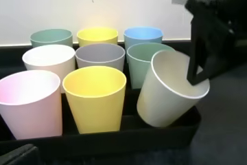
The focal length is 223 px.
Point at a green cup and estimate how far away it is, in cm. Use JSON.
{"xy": [51, 37], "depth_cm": 44.7}
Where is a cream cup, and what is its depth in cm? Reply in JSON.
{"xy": [169, 96], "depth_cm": 26.0}
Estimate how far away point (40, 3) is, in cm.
47.0
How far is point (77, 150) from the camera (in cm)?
28.4
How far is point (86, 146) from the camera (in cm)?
28.2
